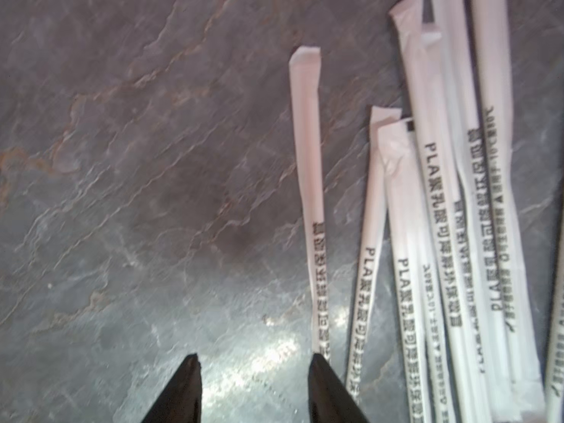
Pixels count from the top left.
What's the forward offset of the straws seen at (445, 238) from the fingertips along the tool axis in millimetres? Format: JSON
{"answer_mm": 58}

For alignment with the straws seen at (445, 238), is a left correction of the hand required? Format: JSON
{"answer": false}

